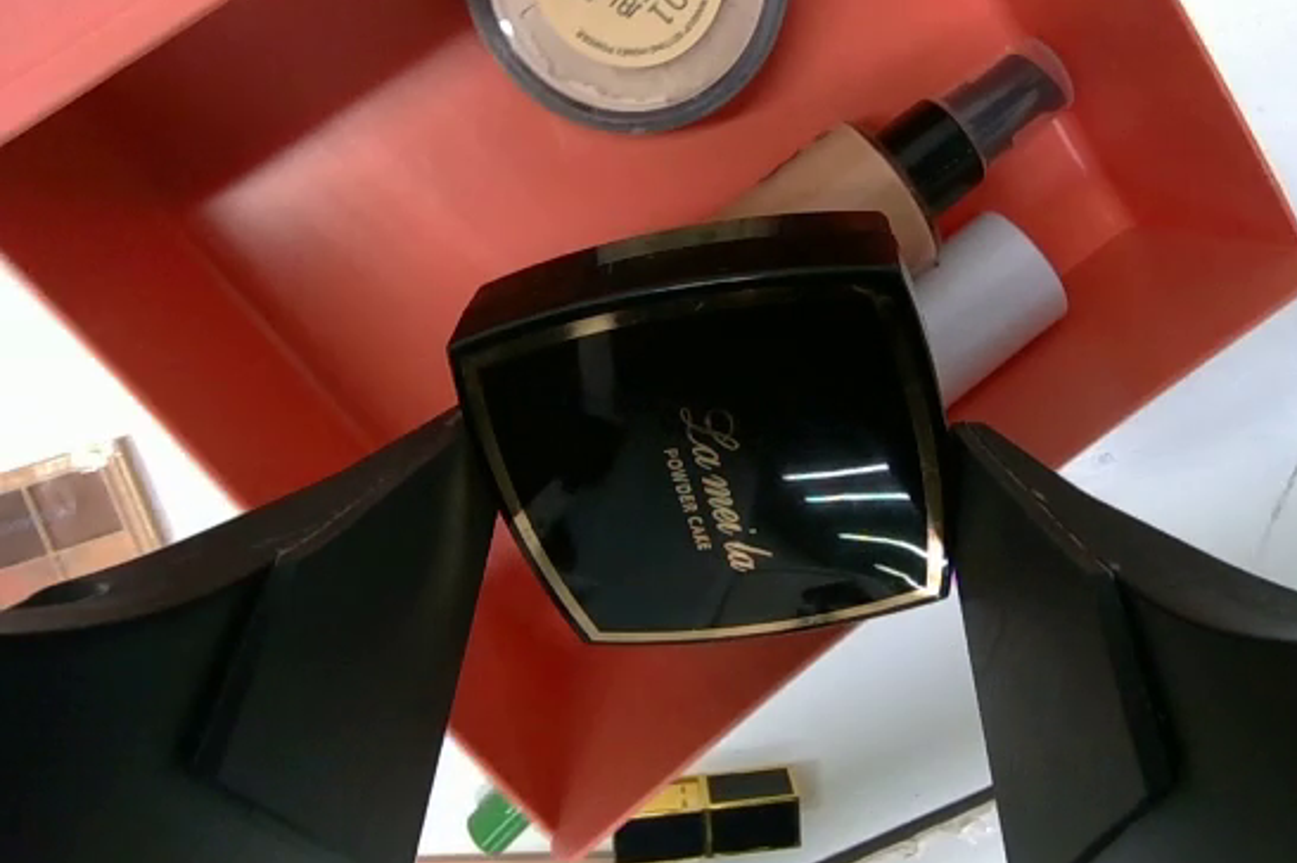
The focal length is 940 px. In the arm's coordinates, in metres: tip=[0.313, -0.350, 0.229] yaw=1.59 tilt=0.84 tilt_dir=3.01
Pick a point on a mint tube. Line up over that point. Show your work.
Mint tube: pixel (982, 295)
Spot straight below the gripper: (720, 432)
Error right in the picture ≈ 0.061 m
Error up in the picture ≈ 0.022 m
Picture right, in the arm's axes = (cos(yaw), sin(yaw)) = (cos(1.59), sin(1.59)) = (-0.019, 1.000)
Picture up, in the arm's axes = (-sin(yaw), cos(yaw)) = (-1.000, -0.019)
Move = error right × picture right + error up × picture up = 0.061 × (-0.019, 1.000) + 0.022 × (-1.000, -0.019) = (-0.023, 0.061) m
Goal = tip + move = (0.313, -0.350) + (-0.023, 0.061) = (0.290, -0.289) m
Distance to move = √((-0.023)² + 0.061²) = 0.065 m
Lined up before moving (within 0.02 m)? 0.065 ≥ 0.02, so no
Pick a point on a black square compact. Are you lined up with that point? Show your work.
Black square compact: pixel (698, 427)
Spot straight below the gripper: (720, 432)
Error right in the picture ≈ -0.006 m
Error up in the picture ≈ 0.004 m
Picture right, in the arm's axes = (cos(yaw), sin(yaw)) = (cos(1.59), sin(1.59)) = (-0.019, 1.000)
Picture up, in the arm's axes = (-sin(yaw), cos(yaw)) = (-1.000, -0.019)
Move = error right × picture right + error up × picture up = -0.006 × (-0.019, 1.000) + 0.004 × (-1.000, -0.019) = (-0.004, -0.006) m
Goal = tip + move = (0.313, -0.350) + (-0.004, -0.006) = (0.309, -0.356) m
Distance to move = √((-0.004)² + (-0.006)²) = 0.007 m
Lined up (within 0.02 m)? 0.007 < 0.02, so yes
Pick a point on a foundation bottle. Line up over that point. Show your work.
Foundation bottle: pixel (914, 157)
Spot straight below the gripper: (720, 432)
Error right in the picture ≈ 0.045 m
Error up in the picture ≈ 0.050 m
Picture right, in the arm's axes = (cos(yaw), sin(yaw)) = (cos(1.59), sin(1.59)) = (-0.019, 1.000)
Picture up, in the arm's axes = (-sin(yaw), cos(yaw)) = (-1.000, -0.019)
Move = error right × picture right + error up × picture up = 0.045 × (-0.019, 1.000) + 0.050 × (-1.000, -0.019) = (-0.051, 0.044) m
Goal = tip + move = (0.313, -0.350) + (-0.051, 0.044) = (0.262, -0.306) m
Distance to move = √((-0.051)² + 0.044²) = 0.067 m
Lined up before moving (within 0.02 m)? 0.067 ≥ 0.02, so no
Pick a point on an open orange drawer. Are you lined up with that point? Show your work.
Open orange drawer: pixel (285, 226)
Spot straight below the gripper: (720, 432)
Error right in the picture ≈ -0.084 m
Error up in the picture ≈ 0.035 m
Picture right, in the arm's axes = (cos(yaw), sin(yaw)) = (cos(1.59), sin(1.59)) = (-0.019, 1.000)
Picture up, in the arm's axes = (-sin(yaw), cos(yaw)) = (-1.000, -0.019)
Move = error right × picture right + error up × picture up = -0.084 × (-0.019, 1.000) + 0.035 × (-1.000, -0.019) = (-0.033, -0.085) m
Goal = tip + move = (0.313, -0.350) + (-0.033, -0.085) = (0.280, -0.435) m
Distance to move = √((-0.033)² + (-0.085)²) = 0.091 m
Lined up (within 0.02 m)? 0.091 ≥ 0.02, so no
